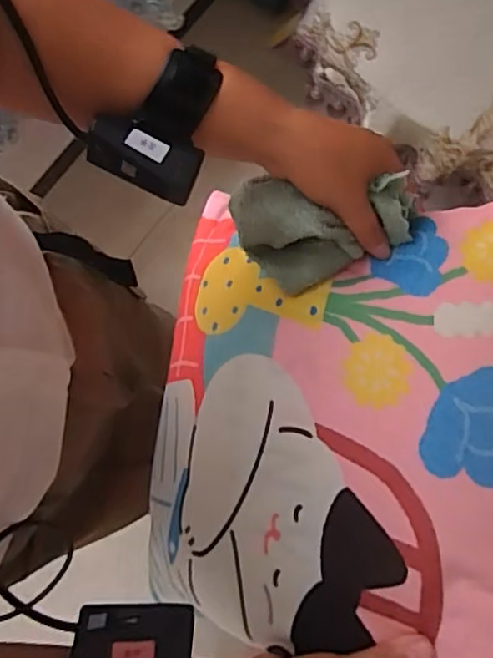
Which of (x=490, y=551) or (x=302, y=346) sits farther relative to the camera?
(x=302, y=346)

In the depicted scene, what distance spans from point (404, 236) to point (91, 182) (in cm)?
116.0

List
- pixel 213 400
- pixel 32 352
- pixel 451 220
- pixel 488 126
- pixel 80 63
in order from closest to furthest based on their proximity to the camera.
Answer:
pixel 80 63
pixel 32 352
pixel 451 220
pixel 213 400
pixel 488 126

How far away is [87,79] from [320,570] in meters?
0.34

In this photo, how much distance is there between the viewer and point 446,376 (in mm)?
390

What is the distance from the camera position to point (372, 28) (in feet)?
2.98

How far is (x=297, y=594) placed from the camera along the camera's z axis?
0.44m

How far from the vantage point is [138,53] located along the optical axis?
0.34 metres

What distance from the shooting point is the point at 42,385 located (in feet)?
1.31

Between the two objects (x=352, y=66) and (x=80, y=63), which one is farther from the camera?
(x=352, y=66)

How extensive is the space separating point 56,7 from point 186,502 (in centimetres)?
36.1

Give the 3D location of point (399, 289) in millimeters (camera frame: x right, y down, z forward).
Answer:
(104, -30, 413)

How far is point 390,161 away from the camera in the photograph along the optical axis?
40.2 cm

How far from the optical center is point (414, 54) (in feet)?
2.97

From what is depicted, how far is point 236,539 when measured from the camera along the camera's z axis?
46.1 cm

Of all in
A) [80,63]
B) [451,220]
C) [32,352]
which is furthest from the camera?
[451,220]

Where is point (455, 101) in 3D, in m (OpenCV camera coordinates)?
(0.325, -0.359, 0.904)

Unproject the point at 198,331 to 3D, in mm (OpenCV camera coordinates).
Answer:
(-40, -2, 502)

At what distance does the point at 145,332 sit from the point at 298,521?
1.377ft

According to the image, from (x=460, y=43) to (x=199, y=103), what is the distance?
735 mm

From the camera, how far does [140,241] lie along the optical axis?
1462 millimetres

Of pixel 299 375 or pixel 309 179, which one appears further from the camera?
pixel 299 375

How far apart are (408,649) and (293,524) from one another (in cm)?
9.7
